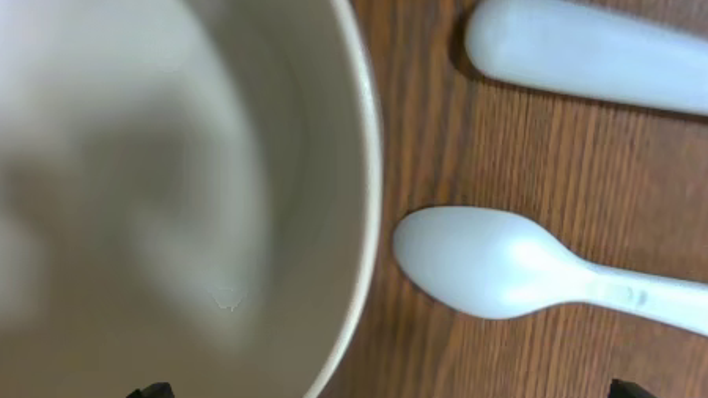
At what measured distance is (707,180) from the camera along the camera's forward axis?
0.437 feet

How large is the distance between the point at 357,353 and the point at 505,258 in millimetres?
65

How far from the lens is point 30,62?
0.17m

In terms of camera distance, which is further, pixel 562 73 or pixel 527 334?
pixel 527 334

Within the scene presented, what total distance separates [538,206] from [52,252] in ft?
0.53

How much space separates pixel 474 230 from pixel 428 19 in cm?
6.1

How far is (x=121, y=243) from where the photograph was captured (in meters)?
0.18

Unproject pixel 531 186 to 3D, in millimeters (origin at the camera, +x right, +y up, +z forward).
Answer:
(52, 4, 147)

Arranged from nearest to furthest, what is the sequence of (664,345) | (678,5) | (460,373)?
(678,5)
(664,345)
(460,373)

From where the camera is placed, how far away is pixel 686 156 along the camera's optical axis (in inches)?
5.25

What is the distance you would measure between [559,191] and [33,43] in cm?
17.1

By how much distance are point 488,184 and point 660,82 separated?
0.05 meters

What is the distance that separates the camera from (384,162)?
15.7 cm

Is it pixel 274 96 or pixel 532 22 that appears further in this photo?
pixel 274 96

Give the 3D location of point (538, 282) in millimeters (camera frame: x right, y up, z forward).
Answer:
(54, -24, 144)

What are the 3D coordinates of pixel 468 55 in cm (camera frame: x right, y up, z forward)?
(3.2, 4.0, 14.3)

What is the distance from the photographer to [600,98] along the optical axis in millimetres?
132

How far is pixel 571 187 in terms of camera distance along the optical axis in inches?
5.65

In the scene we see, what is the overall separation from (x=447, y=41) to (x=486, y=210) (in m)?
0.05

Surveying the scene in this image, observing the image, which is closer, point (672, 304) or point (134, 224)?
point (672, 304)

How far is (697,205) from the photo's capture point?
0.14 metres

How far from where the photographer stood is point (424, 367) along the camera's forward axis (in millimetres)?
171

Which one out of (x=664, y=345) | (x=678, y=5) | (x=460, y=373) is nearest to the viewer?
(x=678, y=5)
